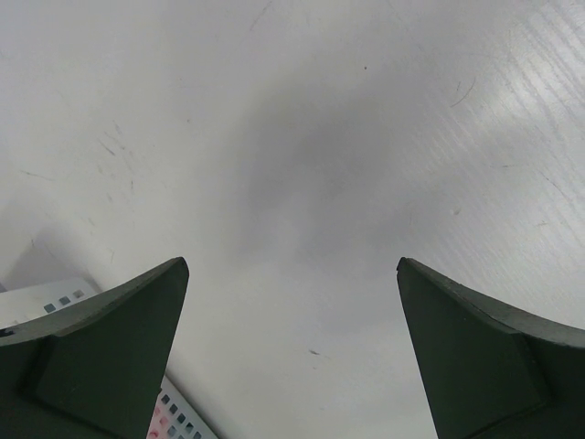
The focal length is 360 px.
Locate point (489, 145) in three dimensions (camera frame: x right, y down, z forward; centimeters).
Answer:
(8.9, -3.6, 16.2)

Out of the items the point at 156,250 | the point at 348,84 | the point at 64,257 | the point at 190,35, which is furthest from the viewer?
the point at 64,257

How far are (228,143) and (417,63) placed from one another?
112 millimetres

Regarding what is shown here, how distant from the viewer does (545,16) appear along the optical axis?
5.47 inches

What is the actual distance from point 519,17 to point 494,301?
0.12 m

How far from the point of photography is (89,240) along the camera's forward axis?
30.6 cm

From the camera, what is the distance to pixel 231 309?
265 millimetres

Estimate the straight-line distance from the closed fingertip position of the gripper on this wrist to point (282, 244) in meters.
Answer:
0.08

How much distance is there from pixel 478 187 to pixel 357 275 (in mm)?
82

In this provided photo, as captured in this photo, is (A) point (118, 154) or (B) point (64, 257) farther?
(B) point (64, 257)

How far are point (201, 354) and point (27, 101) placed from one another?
0.795 ft

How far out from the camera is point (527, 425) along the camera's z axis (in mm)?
70

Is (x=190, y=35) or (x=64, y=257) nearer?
(x=190, y=35)

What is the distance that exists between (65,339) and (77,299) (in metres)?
0.26

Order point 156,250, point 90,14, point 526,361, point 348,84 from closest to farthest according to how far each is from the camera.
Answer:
point 526,361 → point 348,84 → point 90,14 → point 156,250

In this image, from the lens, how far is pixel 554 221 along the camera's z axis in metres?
0.16

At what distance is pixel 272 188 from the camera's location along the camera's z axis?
0.705 ft

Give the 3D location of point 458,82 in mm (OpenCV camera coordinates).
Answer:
(73, -63, 158)

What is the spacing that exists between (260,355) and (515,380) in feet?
0.72

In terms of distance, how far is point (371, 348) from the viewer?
227 mm

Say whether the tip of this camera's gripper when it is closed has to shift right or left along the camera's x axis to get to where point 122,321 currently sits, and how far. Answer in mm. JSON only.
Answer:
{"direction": "left", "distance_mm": 45}

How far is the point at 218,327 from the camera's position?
0.28m

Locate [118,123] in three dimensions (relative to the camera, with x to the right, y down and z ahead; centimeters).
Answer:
(-12.2, -7.0, 24.7)

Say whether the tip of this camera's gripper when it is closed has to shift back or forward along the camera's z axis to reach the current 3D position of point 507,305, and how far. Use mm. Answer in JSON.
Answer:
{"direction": "back", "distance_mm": 55}

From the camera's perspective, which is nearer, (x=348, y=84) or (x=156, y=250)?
(x=348, y=84)

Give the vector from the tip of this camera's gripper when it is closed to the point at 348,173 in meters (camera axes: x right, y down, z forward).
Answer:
(0.031, -0.045, 0.043)

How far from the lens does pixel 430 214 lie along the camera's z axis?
7.20 inches
